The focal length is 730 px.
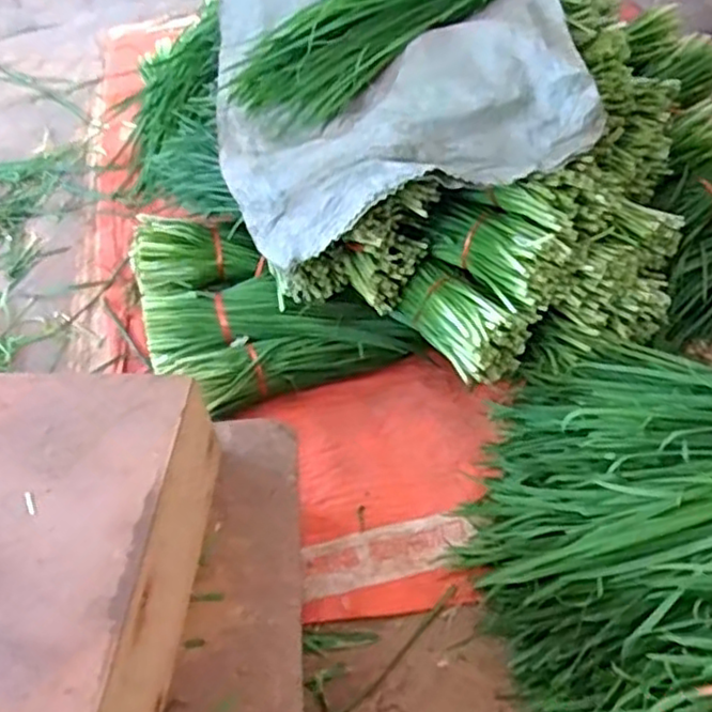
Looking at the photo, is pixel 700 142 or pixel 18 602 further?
pixel 700 142

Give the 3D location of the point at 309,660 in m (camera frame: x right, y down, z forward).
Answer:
(-0.051, 0.326, 0.794)

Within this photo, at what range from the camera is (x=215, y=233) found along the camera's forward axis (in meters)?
1.037

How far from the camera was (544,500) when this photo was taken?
80.7 centimetres

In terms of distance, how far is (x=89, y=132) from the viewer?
5.007 feet

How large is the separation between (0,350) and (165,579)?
66.7 centimetres

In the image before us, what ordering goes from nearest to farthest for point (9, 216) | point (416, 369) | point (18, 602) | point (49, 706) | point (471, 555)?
point (49, 706), point (18, 602), point (471, 555), point (416, 369), point (9, 216)

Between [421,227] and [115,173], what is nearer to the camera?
[421,227]

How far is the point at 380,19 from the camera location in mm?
959

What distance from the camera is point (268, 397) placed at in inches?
39.00

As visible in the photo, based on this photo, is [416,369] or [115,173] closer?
[416,369]

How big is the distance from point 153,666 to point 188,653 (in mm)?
56

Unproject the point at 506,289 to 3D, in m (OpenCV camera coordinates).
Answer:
(0.183, -0.082, 0.900)

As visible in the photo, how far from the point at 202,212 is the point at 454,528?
597 mm

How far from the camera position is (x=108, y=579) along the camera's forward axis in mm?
571

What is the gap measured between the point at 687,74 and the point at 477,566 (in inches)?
31.84

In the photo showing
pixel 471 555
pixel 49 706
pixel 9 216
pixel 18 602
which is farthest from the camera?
pixel 9 216

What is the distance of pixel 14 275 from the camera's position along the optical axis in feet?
4.049

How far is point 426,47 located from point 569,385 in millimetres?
478

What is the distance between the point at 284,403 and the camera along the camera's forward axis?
39.29 inches

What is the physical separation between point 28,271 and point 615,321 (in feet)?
3.112

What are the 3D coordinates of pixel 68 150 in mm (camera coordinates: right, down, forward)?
(-597, -428, 1480)

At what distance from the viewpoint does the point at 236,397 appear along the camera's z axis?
971 millimetres
